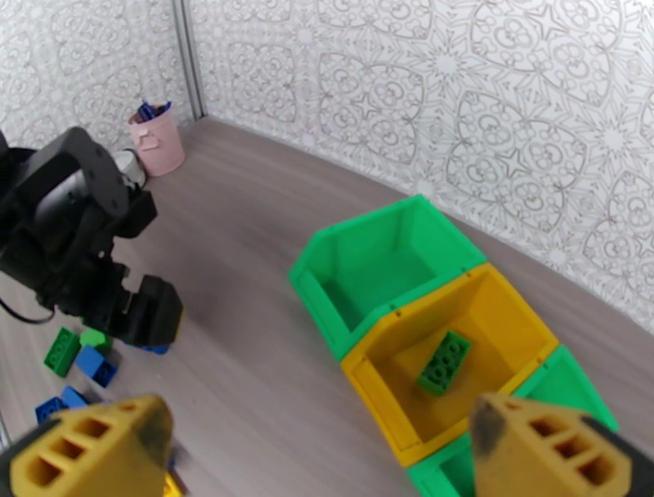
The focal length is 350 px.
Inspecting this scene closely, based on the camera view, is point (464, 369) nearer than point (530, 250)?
Yes

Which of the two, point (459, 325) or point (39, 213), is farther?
point (459, 325)

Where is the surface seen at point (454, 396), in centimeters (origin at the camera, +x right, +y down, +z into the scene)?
(13.4, 14.7, 30.7)

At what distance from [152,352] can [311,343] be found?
0.188 metres

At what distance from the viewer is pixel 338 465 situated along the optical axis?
27.0cm

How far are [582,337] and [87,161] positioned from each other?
544mm

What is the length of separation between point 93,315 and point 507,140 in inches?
19.93

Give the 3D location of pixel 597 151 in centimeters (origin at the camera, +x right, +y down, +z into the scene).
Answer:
(34.4, -12.6, 30.0)

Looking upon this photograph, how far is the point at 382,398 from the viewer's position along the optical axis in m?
0.275

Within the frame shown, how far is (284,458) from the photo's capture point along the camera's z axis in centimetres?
27.5

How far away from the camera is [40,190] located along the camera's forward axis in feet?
0.481

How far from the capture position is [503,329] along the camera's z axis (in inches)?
12.61

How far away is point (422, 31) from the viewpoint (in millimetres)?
363

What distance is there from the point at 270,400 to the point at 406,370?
142mm

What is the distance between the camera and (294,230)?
1.563 feet

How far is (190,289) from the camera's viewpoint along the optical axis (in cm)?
41.0

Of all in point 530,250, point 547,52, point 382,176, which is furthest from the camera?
point 382,176

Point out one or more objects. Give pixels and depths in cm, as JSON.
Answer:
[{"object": "containers", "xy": [482, 296], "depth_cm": 33.9}]
